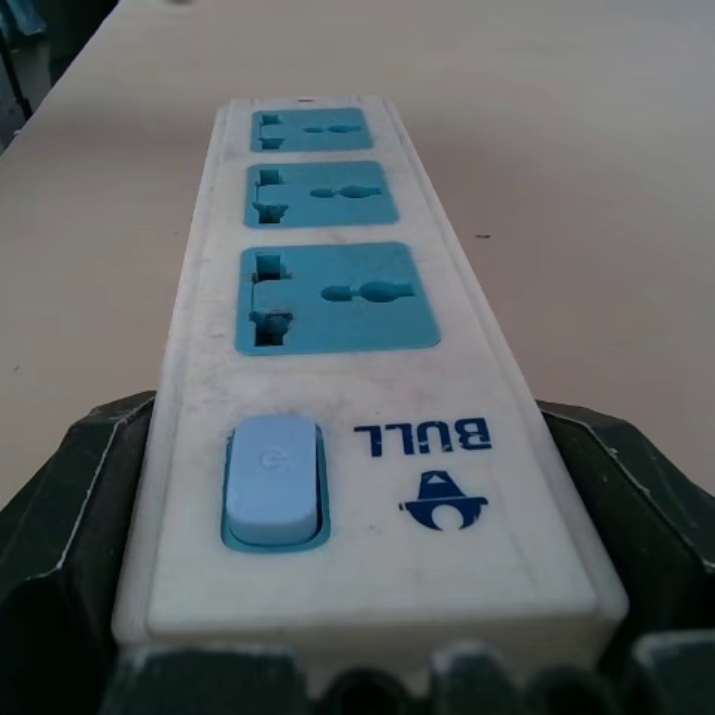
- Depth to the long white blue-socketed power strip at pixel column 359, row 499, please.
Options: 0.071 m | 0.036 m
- 0.071 m
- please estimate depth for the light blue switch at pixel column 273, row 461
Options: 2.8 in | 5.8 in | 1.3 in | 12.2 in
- 2.8 in
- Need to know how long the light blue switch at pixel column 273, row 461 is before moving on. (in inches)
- 0.7 in
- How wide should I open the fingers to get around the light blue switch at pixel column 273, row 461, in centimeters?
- 1.1 cm
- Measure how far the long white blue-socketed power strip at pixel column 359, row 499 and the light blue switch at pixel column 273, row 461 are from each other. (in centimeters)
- 1.1 cm
